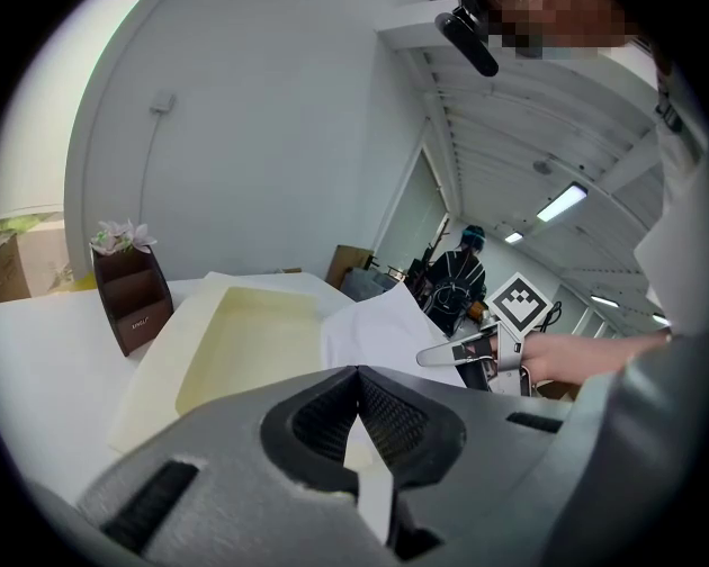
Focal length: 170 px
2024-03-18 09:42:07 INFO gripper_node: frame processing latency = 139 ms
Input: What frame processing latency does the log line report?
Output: The log line reports a frame processing latency of 139 ms.
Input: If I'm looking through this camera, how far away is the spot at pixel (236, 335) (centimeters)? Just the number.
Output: 24.7
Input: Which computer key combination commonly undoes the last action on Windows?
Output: Ctrl+Z
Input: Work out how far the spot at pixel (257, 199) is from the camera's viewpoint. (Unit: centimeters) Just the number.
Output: 78.6
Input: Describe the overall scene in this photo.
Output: A white table stands by a pale wall, holding a brown compartmented organizer with flowers, a pale yellow tray-like or folder-like item and some white sheet-like material. A hand on the right holds a gripper device with a black-and-white square marker, and another gripper fills the foreground. In the background, a person in dark clothing is in a long room with ceiling lights.
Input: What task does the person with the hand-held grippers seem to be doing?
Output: Handling white sheet-like material on a table
